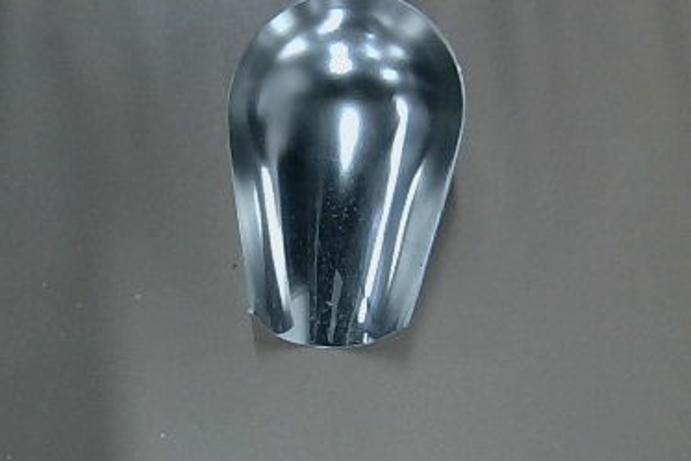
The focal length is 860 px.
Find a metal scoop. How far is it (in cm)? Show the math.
Position in the image: (343, 117)
Opposite edges: (230, 113), (462, 113)
Apparent span = 462 - 230 = 232 px
Physical span ≈ 9.3 cm
Depth = focal length * physical span / apparent span = 860 * 9.3 / 232 = 34.5 cm
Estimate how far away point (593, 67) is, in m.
0.38
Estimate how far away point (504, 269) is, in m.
0.38
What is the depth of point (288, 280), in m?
0.36
